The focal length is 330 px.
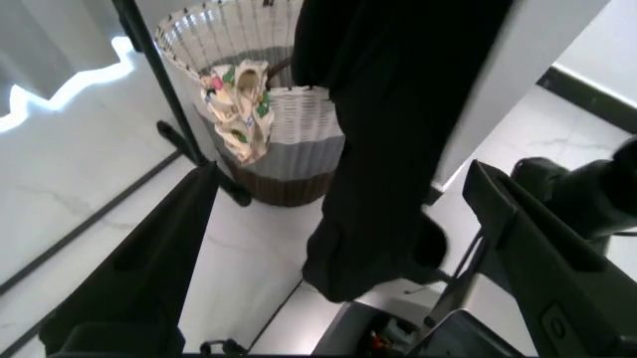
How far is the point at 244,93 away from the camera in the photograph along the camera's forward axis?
513mm

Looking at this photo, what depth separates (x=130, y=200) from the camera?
35.99 inches

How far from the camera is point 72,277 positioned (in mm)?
805

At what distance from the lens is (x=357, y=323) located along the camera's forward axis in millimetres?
609

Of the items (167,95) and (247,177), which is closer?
(167,95)

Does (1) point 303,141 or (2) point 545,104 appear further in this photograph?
(2) point 545,104

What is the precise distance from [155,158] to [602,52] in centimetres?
163.7

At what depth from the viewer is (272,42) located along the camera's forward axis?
80.5cm

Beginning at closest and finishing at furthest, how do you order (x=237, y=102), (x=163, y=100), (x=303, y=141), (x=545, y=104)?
(x=237, y=102), (x=303, y=141), (x=163, y=100), (x=545, y=104)

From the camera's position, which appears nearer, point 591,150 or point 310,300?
point 310,300

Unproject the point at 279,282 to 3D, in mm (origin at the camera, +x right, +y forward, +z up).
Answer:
(-98, 851, -270)

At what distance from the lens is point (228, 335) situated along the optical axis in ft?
2.561

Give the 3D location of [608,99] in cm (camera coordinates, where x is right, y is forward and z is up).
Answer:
(115.1, 126.4, 31.9)

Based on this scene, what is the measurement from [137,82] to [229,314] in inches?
33.26

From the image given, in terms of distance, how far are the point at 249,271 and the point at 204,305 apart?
0.441 feet

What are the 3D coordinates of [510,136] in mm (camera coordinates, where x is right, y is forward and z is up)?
(718, 1193, 163)

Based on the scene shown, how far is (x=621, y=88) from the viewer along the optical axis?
48.54 inches

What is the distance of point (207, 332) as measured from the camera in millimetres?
778

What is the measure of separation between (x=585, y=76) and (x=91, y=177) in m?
1.816

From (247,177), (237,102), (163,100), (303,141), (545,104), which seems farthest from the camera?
(545,104)

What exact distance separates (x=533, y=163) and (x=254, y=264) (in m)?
0.678

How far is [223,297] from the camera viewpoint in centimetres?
82.0

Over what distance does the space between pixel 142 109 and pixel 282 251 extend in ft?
2.192
